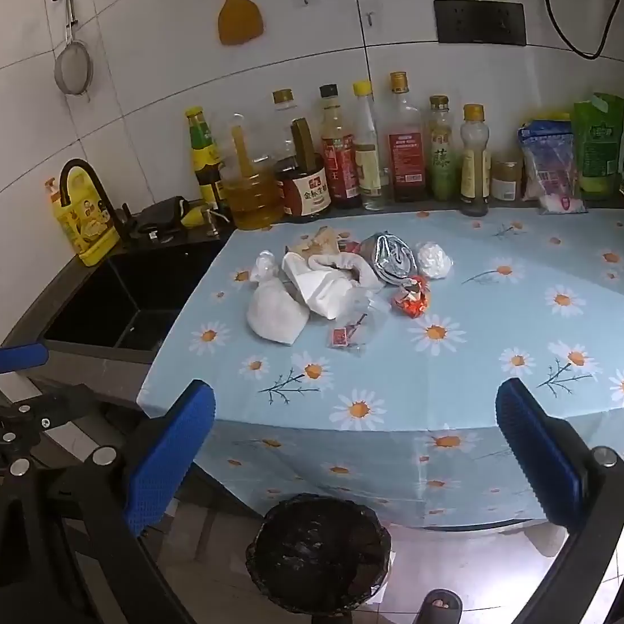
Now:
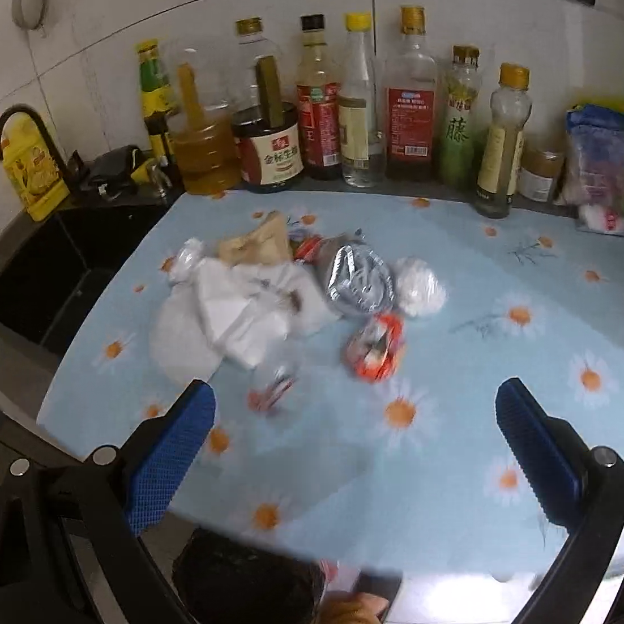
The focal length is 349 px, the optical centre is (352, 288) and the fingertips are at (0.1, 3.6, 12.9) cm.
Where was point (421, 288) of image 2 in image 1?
[434, 256]
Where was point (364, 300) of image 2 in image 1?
[399, 270]
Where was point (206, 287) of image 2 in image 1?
[294, 269]
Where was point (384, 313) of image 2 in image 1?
[413, 276]
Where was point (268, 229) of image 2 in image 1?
[323, 236]
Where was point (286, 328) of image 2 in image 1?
[351, 291]
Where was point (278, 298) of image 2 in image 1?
[343, 274]
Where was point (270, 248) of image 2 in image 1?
[328, 248]
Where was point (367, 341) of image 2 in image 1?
[406, 287]
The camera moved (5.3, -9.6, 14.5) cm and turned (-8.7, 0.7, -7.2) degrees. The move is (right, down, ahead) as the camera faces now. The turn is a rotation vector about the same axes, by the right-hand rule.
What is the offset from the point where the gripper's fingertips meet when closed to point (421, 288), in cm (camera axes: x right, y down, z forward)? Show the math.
Same point in image 1: (434, 256)
Lens distortion: small
Without the rotation = (434, 256) rotated by (8.7, -0.7, 7.2) degrees = (438, 212)
Disparity in y = 212 - 288 = -76 px
Pixels from centre = 212 - 288 = -76 px
Depth = (focal length × move down - pixels from centre × move ahead) / disparity = (349 × (-9.6) - (-76) × 14.5) / (-76) = (-3350.4 - (-1102)) / (-76) = -2248.4 / (-76) = 29.6 cm
Right of the camera = (x - centre x) × depth / focal length = (421 - 352) × 29.6 / 349 = 5.9 cm
Down from the camera = (y - centre y) × depth / focal length = (288 - 288) × 29.6 / 349 = 0.0 cm
Offset = (right, down, depth) - fingertips = (5.9, 0.0, 29.6) - (0.1, 3.6, 12.9) = (5.8, -3.6, 16.7) cm
Would closing now pinch that exact spot? no
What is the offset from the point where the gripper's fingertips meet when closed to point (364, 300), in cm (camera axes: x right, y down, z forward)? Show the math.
Same point in image 1: (399, 270)
Lens distortion: small
Without the rotation = (399, 270) rotated by (8.7, -0.7, 7.2) degrees = (401, 222)
Disparity in y = 222 - 300 = -78 px
Pixels from centre = 222 - 288 = -66 px
Depth = (focal length × move down - pixels from centre × move ahead) / disparity = (349 × (-9.6) - (-66) × 14.5) / (-78) = (-3350.4 - (-957)) / (-78) = -2393.4 / (-78) = 30.7 cm
Right of the camera = (x - centre x) × depth / focal length = (364 - 352) × 30.7 / 349 = 1.1 cm
Down from the camera = (y - centre y) × depth / focal length = (300 - 288) × 30.7 / 349 = 1.1 cm
Offset = (right, down, depth) - fingertips = (1.1, 1.1, 30.7) - (0.1, 3.6, 12.9) = (1.0, -2.5, 17.8) cm
Would closing now pinch that exact spot? no
